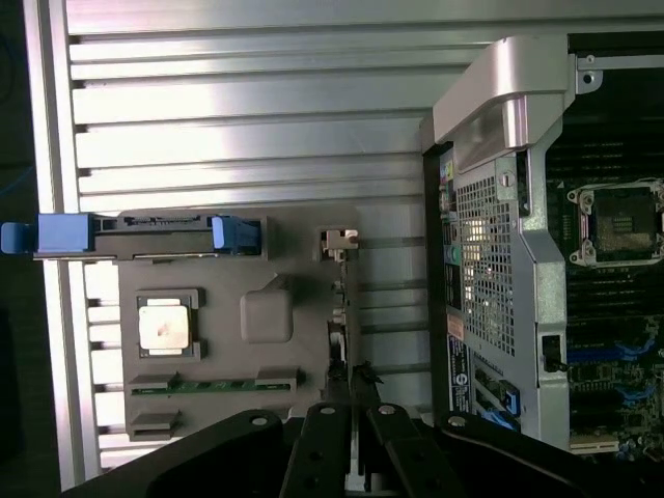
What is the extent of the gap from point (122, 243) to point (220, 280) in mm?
155

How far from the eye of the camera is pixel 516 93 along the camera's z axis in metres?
0.214

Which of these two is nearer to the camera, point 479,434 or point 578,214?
point 479,434

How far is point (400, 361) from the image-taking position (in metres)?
0.385

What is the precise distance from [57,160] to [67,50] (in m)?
0.100

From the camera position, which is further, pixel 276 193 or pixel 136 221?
pixel 276 193

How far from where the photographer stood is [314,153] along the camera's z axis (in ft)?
1.238

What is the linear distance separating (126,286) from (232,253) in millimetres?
175

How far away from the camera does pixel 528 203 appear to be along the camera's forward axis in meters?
0.230

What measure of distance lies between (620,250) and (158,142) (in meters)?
0.433

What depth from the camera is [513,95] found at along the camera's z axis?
21.6cm

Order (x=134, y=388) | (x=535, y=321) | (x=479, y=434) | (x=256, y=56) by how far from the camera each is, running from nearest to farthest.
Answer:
(x=479, y=434)
(x=535, y=321)
(x=134, y=388)
(x=256, y=56)

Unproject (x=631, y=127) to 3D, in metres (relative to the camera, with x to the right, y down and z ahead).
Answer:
(0.269, -0.114, 0.362)

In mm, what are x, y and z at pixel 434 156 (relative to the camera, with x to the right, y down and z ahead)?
(91, -86, 360)

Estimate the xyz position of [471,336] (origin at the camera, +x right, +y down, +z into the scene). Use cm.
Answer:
(10.7, 6.3, 31.0)

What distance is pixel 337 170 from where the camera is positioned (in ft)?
1.243

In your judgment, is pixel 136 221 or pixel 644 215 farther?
pixel 644 215

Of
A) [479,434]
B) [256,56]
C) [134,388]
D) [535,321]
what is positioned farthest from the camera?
[256,56]

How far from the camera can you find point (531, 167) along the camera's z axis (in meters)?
0.228

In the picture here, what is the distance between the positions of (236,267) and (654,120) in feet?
1.304

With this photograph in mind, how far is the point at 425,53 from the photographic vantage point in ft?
1.230

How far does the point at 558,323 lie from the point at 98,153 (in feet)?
1.282

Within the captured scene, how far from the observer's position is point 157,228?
22.1 cm
